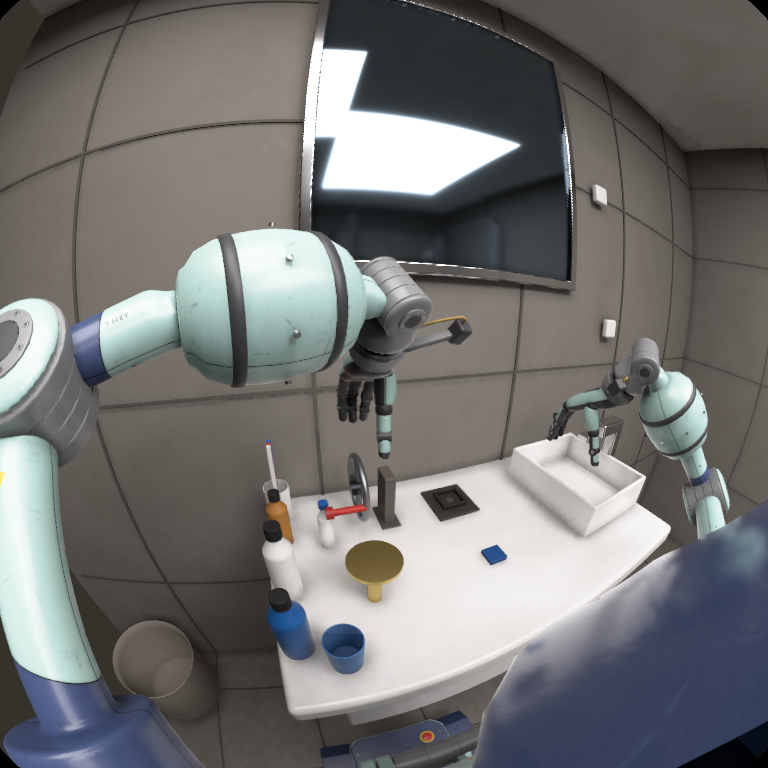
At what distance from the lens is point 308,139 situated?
1.785ft

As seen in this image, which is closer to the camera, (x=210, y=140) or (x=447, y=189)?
(x=210, y=140)

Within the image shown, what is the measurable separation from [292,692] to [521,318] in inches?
40.71

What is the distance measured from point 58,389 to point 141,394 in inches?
25.20

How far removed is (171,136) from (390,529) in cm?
107.6

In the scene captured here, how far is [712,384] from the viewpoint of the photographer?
1.21m

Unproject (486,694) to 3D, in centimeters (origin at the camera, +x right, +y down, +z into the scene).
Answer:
(41.6, 126.1, 80.7)

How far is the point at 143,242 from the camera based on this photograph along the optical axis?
0.52 meters

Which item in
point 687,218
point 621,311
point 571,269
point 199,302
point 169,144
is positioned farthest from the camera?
point 687,218

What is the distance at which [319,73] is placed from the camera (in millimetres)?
487

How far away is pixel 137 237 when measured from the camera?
509 mm

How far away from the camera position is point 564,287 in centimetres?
87.2

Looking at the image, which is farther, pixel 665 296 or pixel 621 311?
pixel 665 296

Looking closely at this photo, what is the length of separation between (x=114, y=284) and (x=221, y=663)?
1.50 metres

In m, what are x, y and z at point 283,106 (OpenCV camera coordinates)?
(-0.233, -0.644, 0.516)

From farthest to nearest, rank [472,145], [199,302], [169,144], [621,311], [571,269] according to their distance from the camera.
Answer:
[621,311], [571,269], [472,145], [169,144], [199,302]

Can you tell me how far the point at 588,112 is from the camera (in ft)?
2.42

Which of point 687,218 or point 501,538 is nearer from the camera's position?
point 501,538

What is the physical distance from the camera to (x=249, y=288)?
6.76 inches

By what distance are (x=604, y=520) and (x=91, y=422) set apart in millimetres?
974

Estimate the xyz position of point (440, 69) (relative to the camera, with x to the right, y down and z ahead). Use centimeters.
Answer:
(15.5, -86.5, 56.2)

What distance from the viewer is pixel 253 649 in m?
0.98

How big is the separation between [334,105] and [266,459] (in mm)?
891
